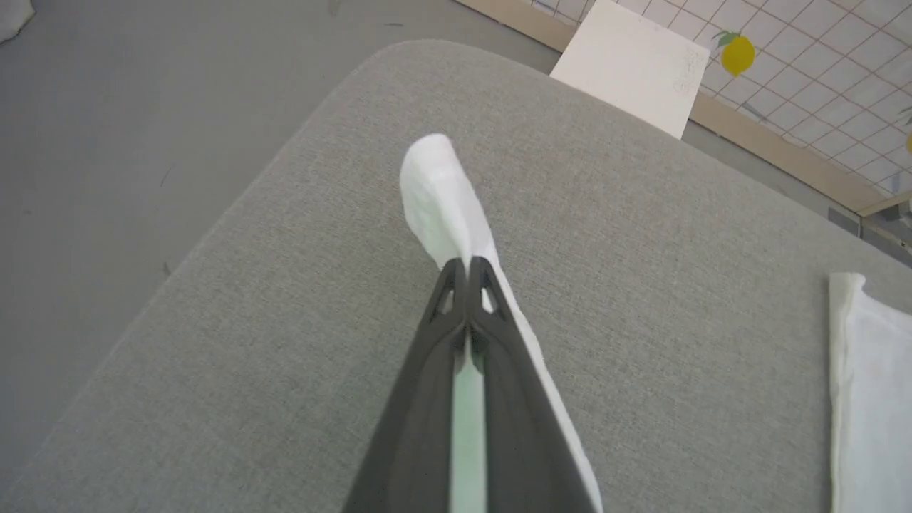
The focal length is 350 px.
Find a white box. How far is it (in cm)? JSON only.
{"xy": [630, 65], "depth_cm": 57.5}
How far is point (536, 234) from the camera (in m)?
0.221
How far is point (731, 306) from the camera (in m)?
0.206
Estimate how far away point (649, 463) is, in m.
0.170
